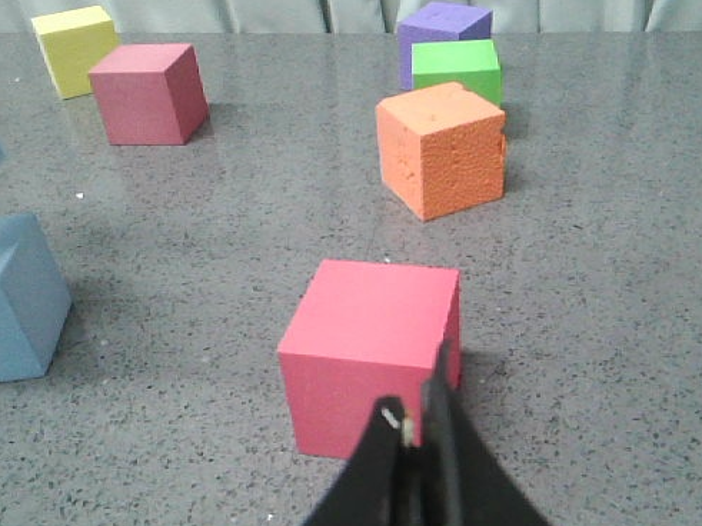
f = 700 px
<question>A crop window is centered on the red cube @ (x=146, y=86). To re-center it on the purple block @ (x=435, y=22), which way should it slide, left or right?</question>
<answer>Right</answer>
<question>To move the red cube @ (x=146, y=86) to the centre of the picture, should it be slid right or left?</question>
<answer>Right</answer>
